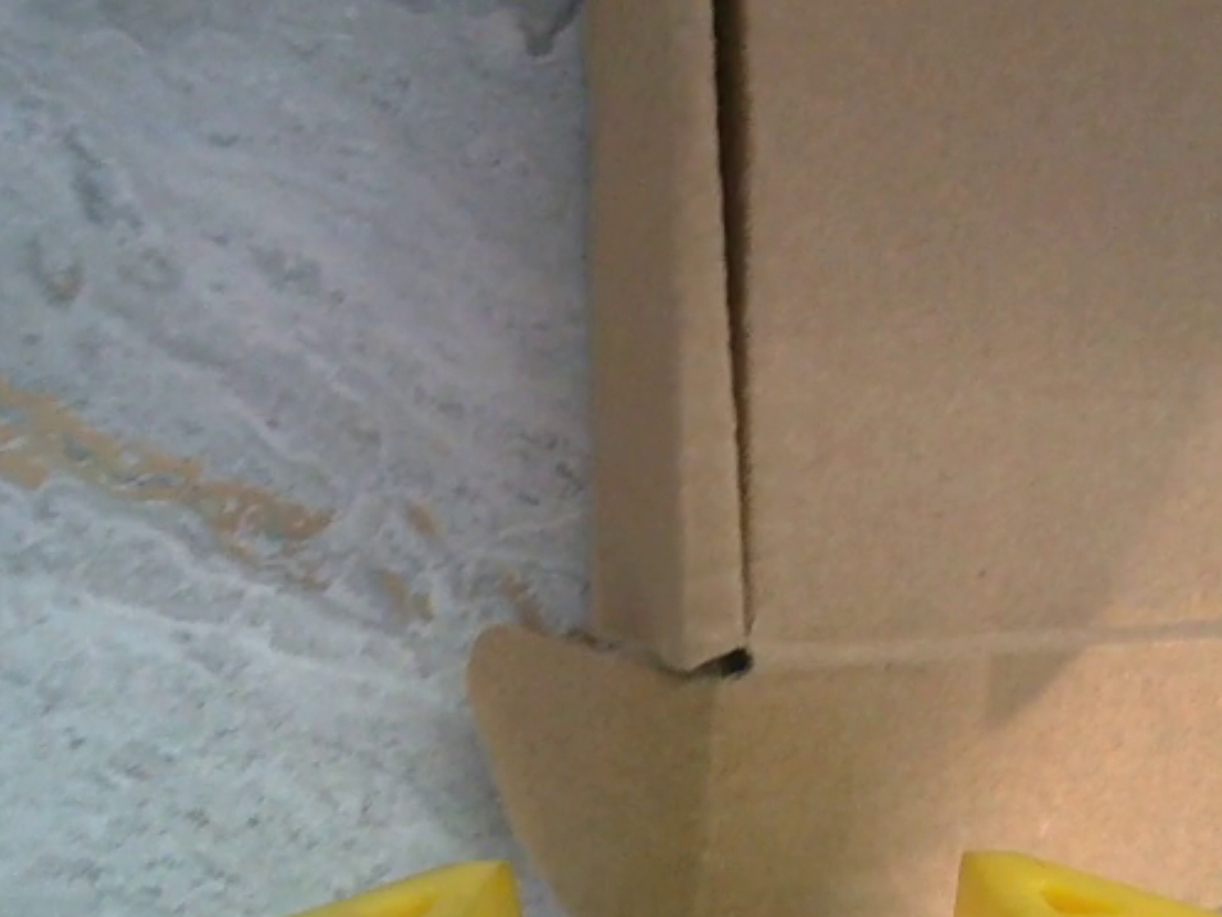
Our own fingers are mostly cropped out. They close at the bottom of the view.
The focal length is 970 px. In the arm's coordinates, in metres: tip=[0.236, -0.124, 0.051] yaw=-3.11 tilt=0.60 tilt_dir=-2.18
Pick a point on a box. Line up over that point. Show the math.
Box: at (1043, 297)
Spot straight below the gripper: (729, 907)
Error right in the image ≈ 0.035 m
Error up in the image ≈ 0.062 m
Image right, in the arm's axes = (cos(yaw), sin(yaw)) = (cos(-3.11), sin(-3.11)) = (-1.000, -0.032)
Image up, in the arm's axes = (-sin(yaw), cos(yaw)) = (0.032, -1.000)
Move = error right × image right + error up × image up = 0.035 × (-1.000, -0.032) + 0.062 × (0.032, -1.000) = (-0.033, -0.063) m
Goal = tip + move = (0.236, -0.124) + (-0.033, -0.063) = (0.203, -0.187) m
Length of the move = √((-0.033)² + (-0.063)²) = 0.071 m
Lined up already (within 0.02 m)? 0.071 ≥ 0.02, so no
